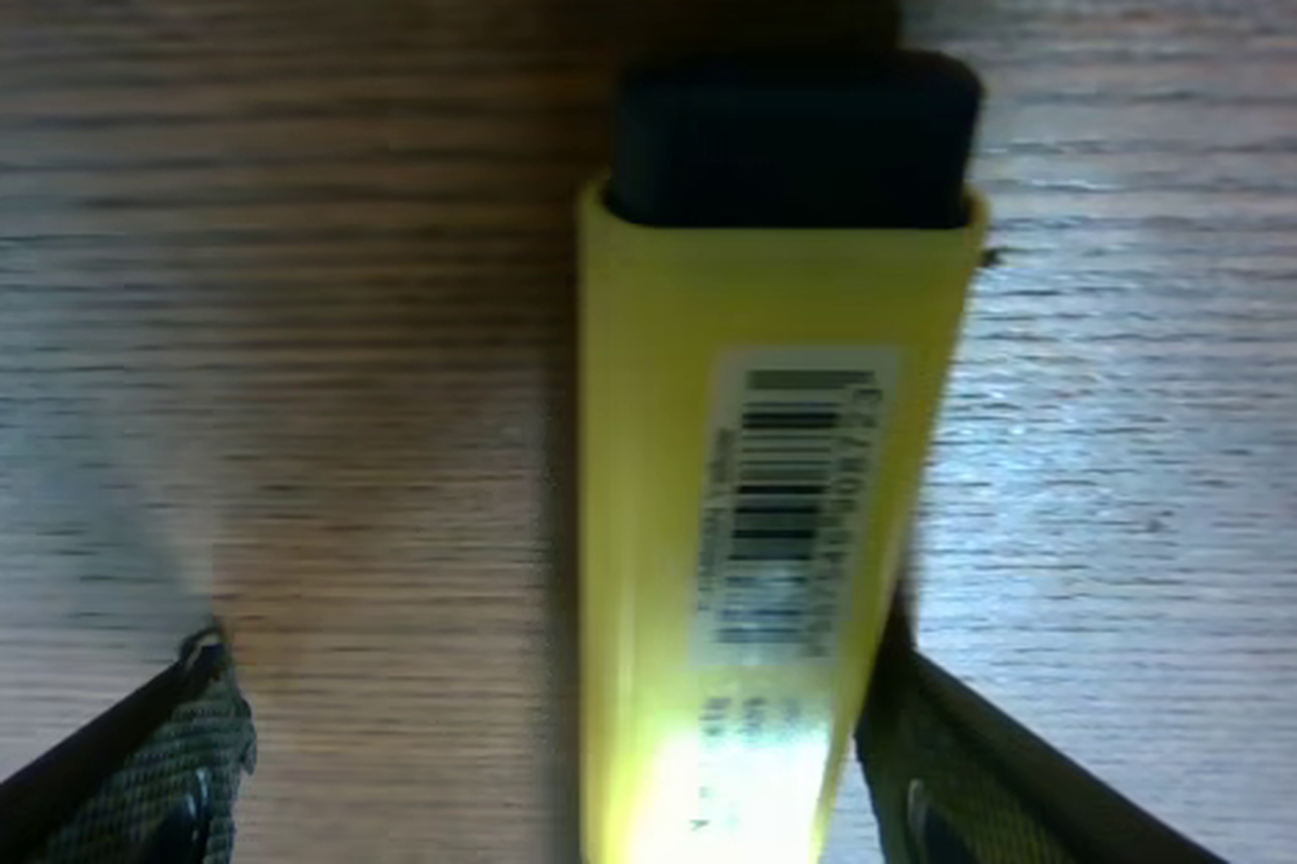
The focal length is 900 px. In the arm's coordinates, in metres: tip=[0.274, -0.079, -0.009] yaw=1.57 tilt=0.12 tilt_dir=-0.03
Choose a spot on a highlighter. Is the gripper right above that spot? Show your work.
Highlighter: at (782, 216)
Going straight down, the gripper lands at: (556, 659)
Error right in the image: about 0.015 m
Error up in the image: about 0.056 m
Image right, in the arm's axes = (cos(yaw), sin(yaw)) = (cos(1.57), sin(1.57)) = (0.001, 1.000)
Image up, in the arm's axes = (-sin(yaw), cos(yaw)) = (-1.000, 0.001)
Move = error right * image right + error up * image up = 0.015 * (0.001, 1.000) + 0.056 * (-1.000, 0.001) = (-0.056, 0.015) m
New position = tip + move = (0.274, -0.079) + (-0.056, 0.015) = (0.218, -0.064) m
Distance to move = sqrt((-0.056)^2 + 0.015^2) = 0.058 m
Lined up (within 0.02 m)? 0.058 >= 0.02, so no
